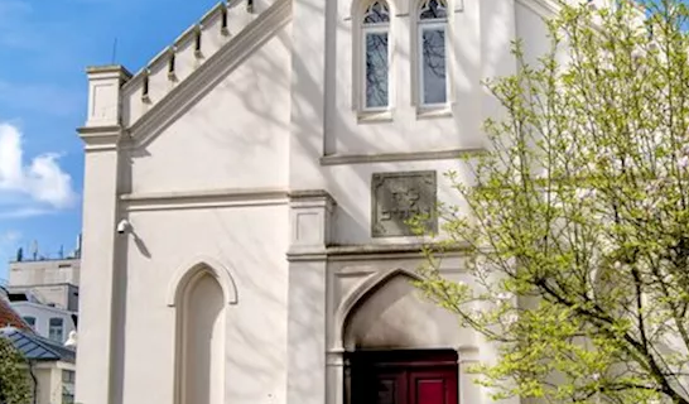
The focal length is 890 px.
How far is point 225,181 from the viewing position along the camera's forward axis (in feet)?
44.6

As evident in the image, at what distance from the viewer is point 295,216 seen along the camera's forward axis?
12.7 metres

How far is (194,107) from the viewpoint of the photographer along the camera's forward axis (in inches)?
551

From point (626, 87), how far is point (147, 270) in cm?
751

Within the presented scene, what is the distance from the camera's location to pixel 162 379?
42.3 ft

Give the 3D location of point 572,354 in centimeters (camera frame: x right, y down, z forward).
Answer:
(245, 163, 933)

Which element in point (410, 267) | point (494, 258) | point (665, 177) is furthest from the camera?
point (410, 267)

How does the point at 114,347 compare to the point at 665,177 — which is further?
the point at 114,347

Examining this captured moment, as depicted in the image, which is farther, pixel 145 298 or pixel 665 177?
pixel 145 298

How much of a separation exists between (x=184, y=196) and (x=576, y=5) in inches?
249

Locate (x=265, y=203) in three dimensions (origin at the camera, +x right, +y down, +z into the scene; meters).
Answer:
(-1.15, 0.04, 13.35)

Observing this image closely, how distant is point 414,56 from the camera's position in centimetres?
1348

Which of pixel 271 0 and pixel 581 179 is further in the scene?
pixel 271 0

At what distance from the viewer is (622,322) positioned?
8.74 metres

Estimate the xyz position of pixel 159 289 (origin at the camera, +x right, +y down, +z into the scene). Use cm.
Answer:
(-271, 131, 1329)

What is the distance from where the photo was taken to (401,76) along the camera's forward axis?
13352mm

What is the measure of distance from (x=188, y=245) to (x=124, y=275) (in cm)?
107

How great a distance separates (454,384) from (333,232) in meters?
2.75

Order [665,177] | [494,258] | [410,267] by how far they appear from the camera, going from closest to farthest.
[665,177], [494,258], [410,267]

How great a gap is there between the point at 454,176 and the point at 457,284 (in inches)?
79.8

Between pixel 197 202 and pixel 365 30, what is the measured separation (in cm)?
363

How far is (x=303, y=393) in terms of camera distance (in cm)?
1200

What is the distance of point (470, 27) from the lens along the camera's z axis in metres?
13.2
